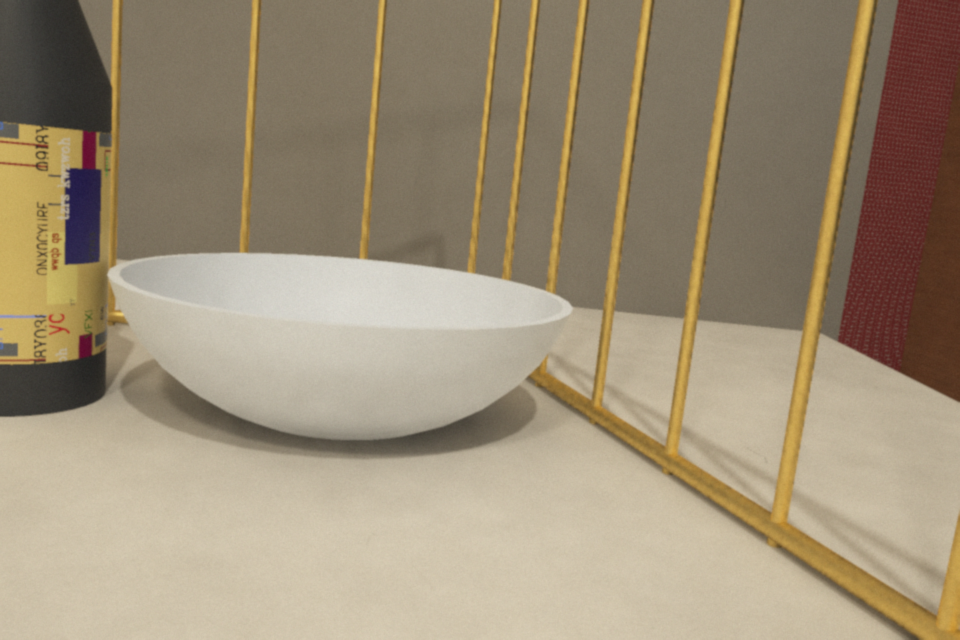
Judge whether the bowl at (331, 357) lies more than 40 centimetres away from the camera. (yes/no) no
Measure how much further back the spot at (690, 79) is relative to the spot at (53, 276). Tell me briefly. 28.6 centimetres more distance.
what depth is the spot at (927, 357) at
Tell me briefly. 349.2 centimetres from the camera.
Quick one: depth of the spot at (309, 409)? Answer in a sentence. Its depth is about 21.1 centimetres.
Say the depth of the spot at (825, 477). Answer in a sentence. That's 24.8 centimetres.
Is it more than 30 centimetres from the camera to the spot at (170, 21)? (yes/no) yes
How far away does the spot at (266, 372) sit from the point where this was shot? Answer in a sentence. Its depth is about 20.2 centimetres.
